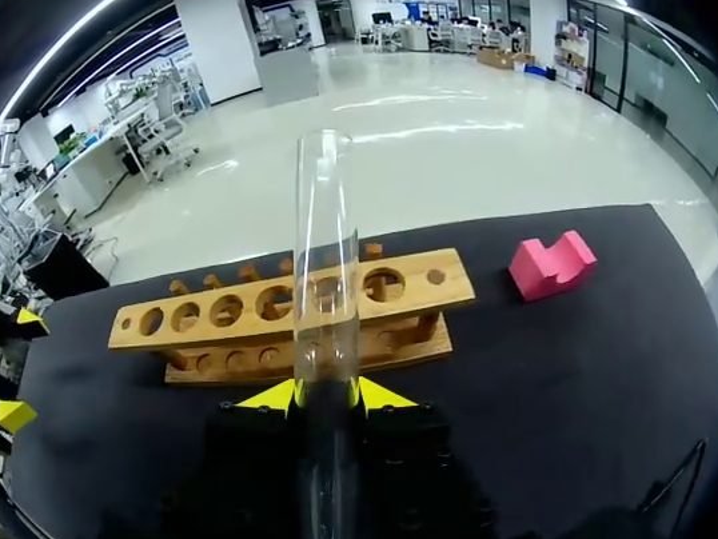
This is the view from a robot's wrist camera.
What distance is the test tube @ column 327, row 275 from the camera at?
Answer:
4.4 in.
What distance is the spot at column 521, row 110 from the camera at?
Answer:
100.4 in.
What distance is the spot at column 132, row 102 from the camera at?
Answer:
103.4 in.
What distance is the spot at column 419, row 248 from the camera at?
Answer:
10.7 in.
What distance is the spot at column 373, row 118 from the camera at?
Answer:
95.2 in.
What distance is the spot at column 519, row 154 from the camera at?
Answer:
74.5 in.
